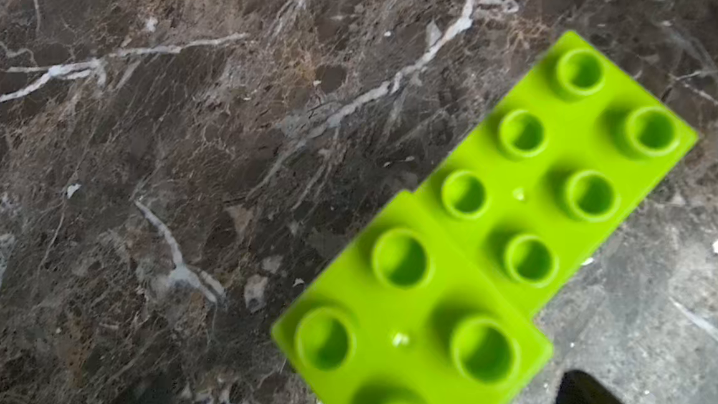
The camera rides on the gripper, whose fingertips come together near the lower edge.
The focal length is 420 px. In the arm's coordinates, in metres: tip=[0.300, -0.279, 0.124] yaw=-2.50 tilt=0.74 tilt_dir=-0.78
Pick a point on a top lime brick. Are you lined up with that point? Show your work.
Top lime brick: at (414, 345)
Where the gripper would land if it went straight down: (356, 389)
Error right in the image ≈ 0.014 m
Error up in the image ≈ 0.013 m
Image right, in the arm's axes = (cos(yaw), sin(yaw)) = (cos(-2.50), sin(-2.50)) = (-0.801, -0.598)
Image up, in the arm's axes = (-sin(yaw), cos(yaw)) = (0.598, -0.801)
Move = error right × image right + error up × image up = 0.014 × (-0.801, -0.598) + 0.013 × (0.598, -0.801) = (-0.003, -0.019) m
Goal = tip + move = (0.300, -0.279) + (-0.003, -0.019) = (0.297, -0.298) m
Length of the move = √((-0.003)² + (-0.019)²) = 0.019 m
Lined up (within 0.02 m)? 0.019 < 0.02, so yes
